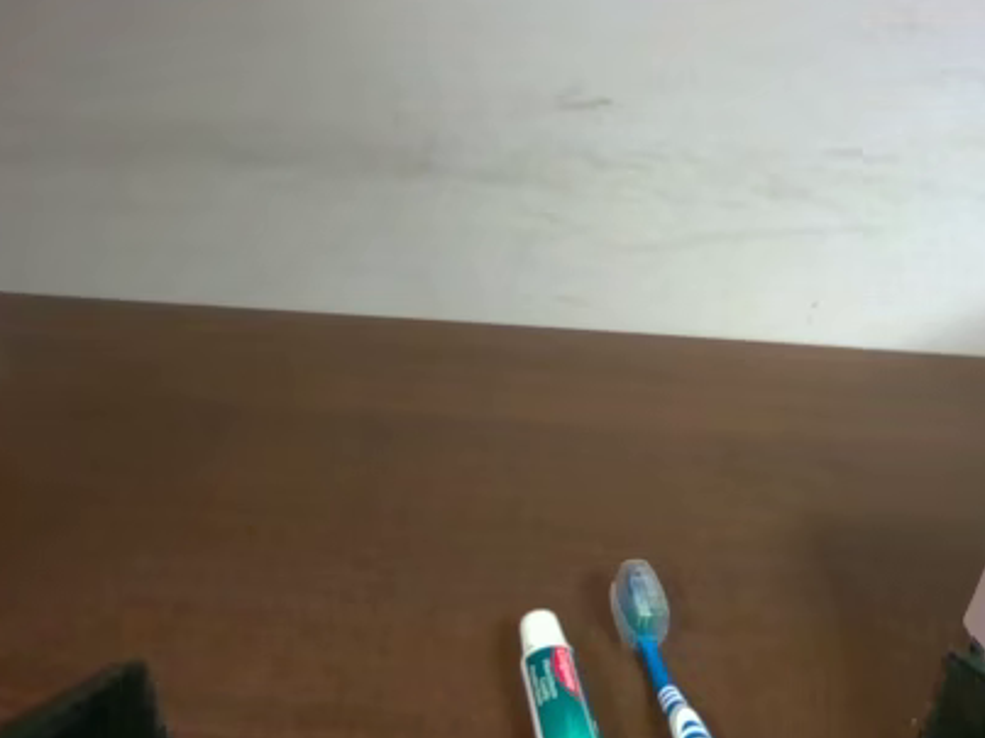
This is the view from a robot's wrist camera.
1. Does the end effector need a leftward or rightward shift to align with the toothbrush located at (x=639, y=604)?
right
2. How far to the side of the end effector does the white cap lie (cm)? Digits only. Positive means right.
-0.4
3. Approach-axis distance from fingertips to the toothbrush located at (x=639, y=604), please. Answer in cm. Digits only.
19.1
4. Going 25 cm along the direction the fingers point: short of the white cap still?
No.
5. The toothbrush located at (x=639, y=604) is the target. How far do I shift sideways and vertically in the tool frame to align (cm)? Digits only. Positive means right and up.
(3.7, -14.1)
